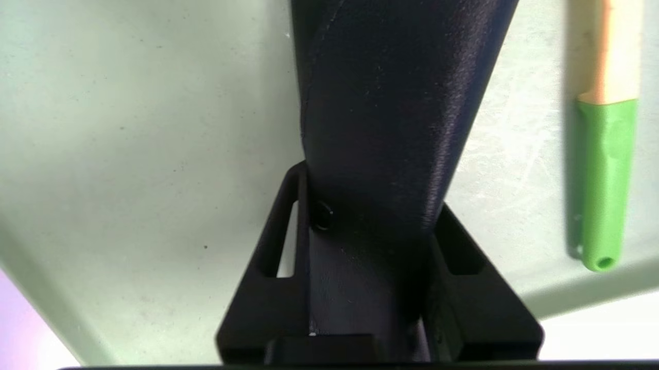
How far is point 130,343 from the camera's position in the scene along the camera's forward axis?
0.182 meters

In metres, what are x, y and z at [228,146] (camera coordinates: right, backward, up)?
(-0.044, -0.145, 0.018)

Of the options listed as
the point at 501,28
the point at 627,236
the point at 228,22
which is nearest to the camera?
the point at 501,28

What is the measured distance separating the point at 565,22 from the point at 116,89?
7.12 inches

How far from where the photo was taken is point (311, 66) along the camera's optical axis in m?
0.089

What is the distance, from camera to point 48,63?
0.450ft

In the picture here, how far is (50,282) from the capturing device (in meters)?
0.171

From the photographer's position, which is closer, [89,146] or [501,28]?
[501,28]

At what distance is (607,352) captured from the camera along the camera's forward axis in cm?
17.3

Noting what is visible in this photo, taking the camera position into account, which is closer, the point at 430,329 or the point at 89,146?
the point at 430,329

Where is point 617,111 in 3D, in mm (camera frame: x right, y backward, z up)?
(106, -120, 28)

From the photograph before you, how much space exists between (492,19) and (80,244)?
195 mm

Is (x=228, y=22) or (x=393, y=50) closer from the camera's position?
(x=393, y=50)

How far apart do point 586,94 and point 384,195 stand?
0.101 m

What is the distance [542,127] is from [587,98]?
0.018m

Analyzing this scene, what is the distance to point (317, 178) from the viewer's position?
0.333 ft

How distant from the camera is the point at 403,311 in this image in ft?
0.307

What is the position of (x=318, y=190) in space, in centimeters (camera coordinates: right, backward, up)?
(-0.3, -10.3, -0.1)

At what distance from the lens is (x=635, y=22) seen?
0.112 meters

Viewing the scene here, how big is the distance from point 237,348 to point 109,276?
0.145 m

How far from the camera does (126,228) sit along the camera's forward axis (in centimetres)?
16.0

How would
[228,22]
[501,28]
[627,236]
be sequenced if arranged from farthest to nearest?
[627,236]
[228,22]
[501,28]

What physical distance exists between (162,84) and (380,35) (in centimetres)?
10.4
